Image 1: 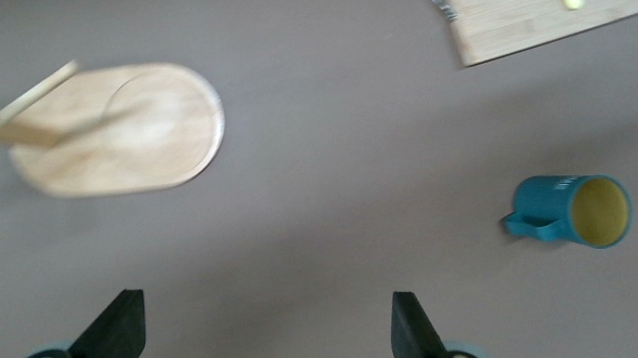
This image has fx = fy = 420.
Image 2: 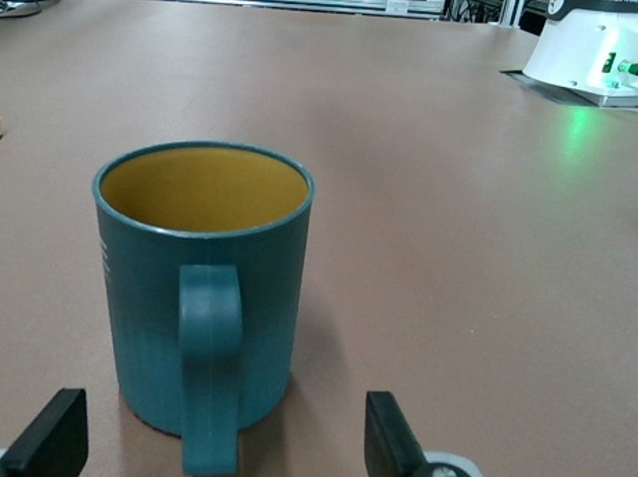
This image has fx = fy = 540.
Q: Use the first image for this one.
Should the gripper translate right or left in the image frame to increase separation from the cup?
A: left
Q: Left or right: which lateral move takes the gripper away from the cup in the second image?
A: right
